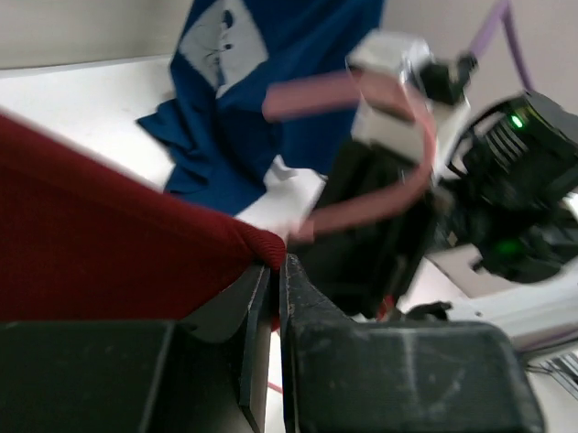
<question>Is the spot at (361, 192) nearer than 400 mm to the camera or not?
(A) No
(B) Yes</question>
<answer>(B)</answer>
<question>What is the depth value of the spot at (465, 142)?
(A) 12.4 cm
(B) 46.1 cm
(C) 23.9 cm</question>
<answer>(C)</answer>
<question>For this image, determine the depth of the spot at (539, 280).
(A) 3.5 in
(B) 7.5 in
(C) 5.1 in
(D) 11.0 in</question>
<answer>(D)</answer>
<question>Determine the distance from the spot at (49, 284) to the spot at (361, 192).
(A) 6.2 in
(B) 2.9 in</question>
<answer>(A)</answer>
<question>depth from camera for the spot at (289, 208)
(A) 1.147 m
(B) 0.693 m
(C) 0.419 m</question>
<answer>(B)</answer>
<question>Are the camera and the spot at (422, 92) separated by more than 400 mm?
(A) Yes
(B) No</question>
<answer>(B)</answer>
